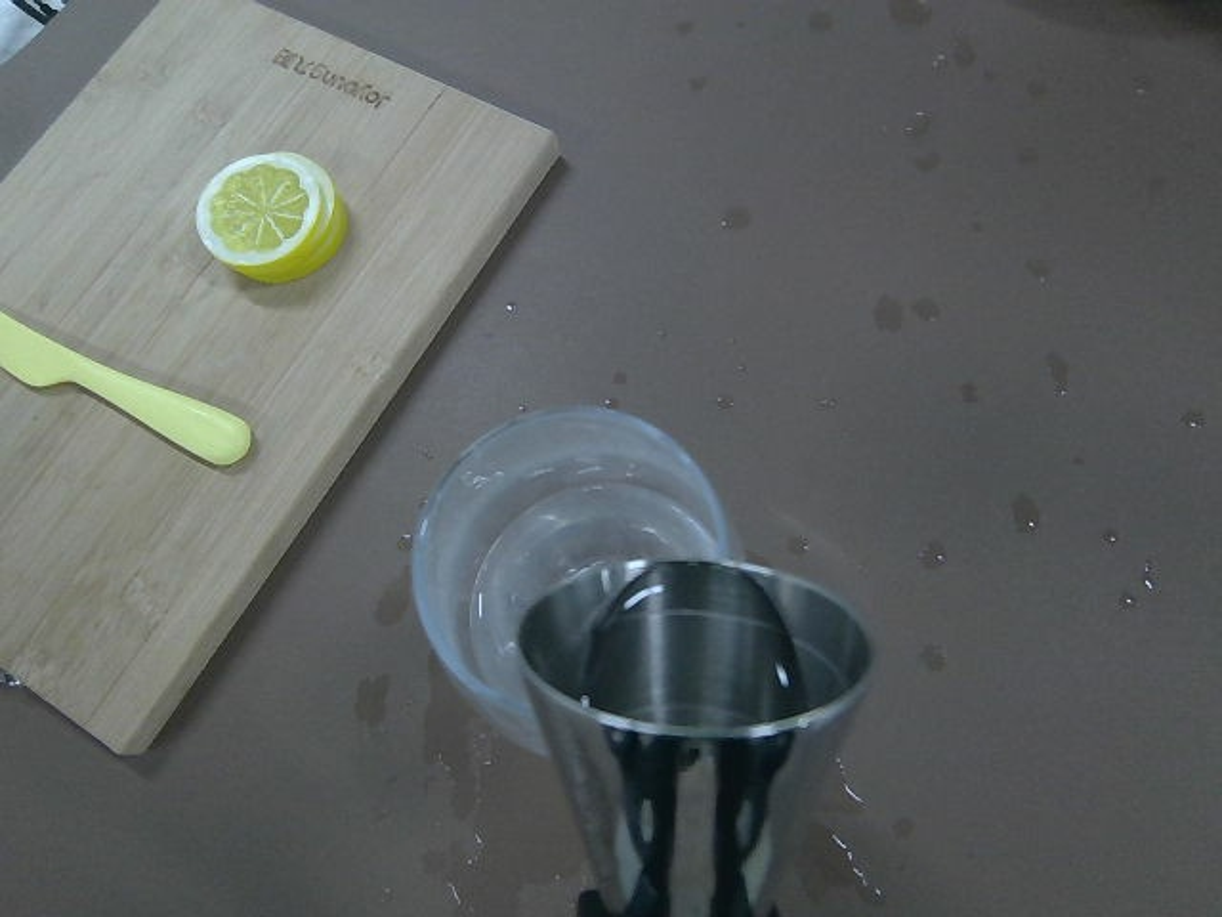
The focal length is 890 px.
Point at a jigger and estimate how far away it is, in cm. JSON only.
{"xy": [697, 686], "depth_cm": 16.7}
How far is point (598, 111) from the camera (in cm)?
44.4
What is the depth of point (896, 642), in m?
0.351
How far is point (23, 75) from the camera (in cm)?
48.2
